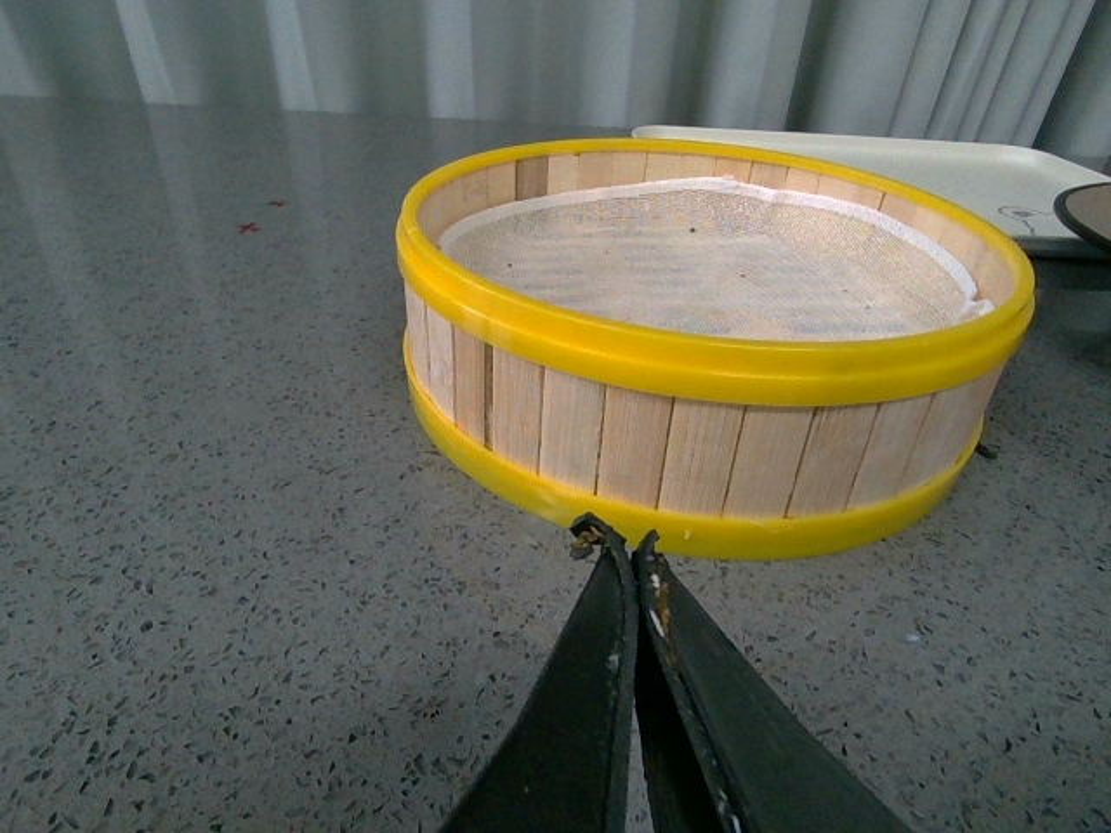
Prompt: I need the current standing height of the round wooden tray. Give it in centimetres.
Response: 6.4 cm

